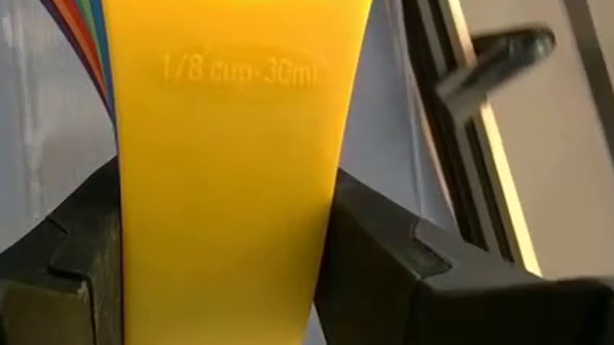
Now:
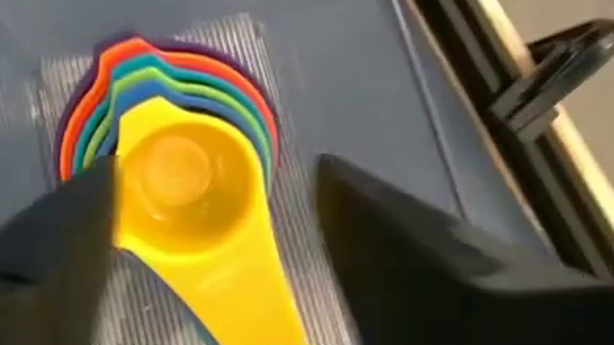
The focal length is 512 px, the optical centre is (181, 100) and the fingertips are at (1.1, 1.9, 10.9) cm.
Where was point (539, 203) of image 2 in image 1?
[455, 178]
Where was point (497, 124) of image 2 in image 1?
[437, 106]
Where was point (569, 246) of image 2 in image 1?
[470, 219]
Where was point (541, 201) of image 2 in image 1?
[457, 177]
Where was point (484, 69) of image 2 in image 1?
[436, 53]
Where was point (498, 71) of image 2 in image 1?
[448, 56]
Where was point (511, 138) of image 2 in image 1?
[446, 119]
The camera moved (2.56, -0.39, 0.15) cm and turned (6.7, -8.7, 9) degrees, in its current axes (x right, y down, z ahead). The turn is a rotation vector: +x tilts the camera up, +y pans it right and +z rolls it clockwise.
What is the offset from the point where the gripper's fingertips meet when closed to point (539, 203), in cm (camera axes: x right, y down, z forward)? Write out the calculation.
In image 1: (455, 178)
Lens distortion: small
With the camera's turn undone = (455, 178) rotated by (-6.7, 8.7, -9) degrees = (588, 195)
Disparity in x = 588 − 539 = 49 px
Pixels from centre = 588 − 181 = 407 px
Depth = (focal length × move right − pixels from centre × move ahead) ÷ disparity = (512 × 2.56 − 407 × 0.15) ÷ 49 = (1310.72 − 61.05) ÷ 49 = 1249.67 ÷ 49 = 25.5 cm
Right of the camera ≈ 18.1 cm
Down from the camera ≈ 5.2 cm
Offset = (right, down, depth) − fingertips = (18.1, 5.2, 25.5) − (1.1, 1.9, 10.9) = (17.0, 3.3, 14.6) cm
Between the fingers? no
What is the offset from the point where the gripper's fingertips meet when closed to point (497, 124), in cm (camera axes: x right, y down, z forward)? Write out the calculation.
In image 1: (437, 106)
Lens distortion: small
With the camera's turn undone = (437, 106) rotated by (-6.7, 8.7, -9) degrees = (546, 119)
Disparity in x = 546 − 497 = 49 px
Pixels from centre = 546 − 181 = 365 px
Depth = (focal length × move right − pixels from centre × move ahead) ÷ disparity = (512 × 2.56 − 365 × 0.15) ÷ 49 = (1310.72 − 54.75) ÷ 49 = 1255.97 ÷ 49 = 25.6 cm
Right of the camera ≈ 16.0 cm
Down from the camera ≈ 1.2 cm
Offset = (right, down, depth) − fingertips = (16.0, 1.2, 25.6) − (1.1, 1.9, 10.9) = (14.9, -0.7, 14.7) cm
Between the fingers? no
